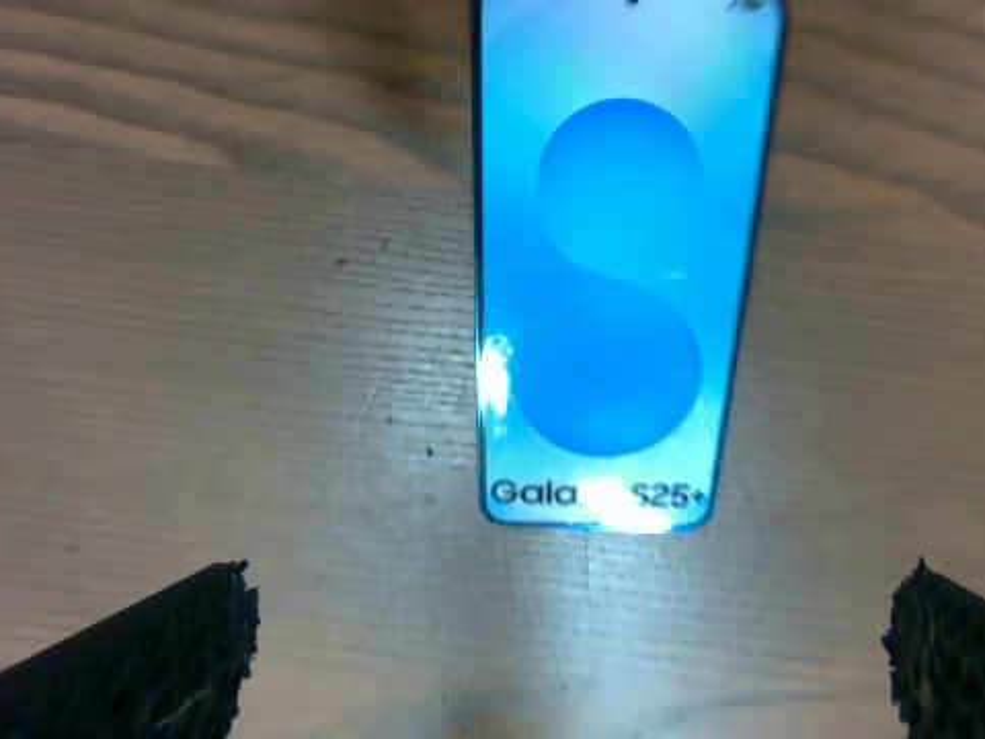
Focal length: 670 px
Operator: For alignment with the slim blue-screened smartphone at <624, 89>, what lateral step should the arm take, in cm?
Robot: right: 1.2 cm
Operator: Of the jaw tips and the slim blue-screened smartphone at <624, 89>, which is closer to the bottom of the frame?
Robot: the jaw tips
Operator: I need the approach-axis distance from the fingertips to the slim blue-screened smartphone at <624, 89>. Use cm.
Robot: approximately 10.7 cm
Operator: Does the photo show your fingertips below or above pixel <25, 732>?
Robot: above
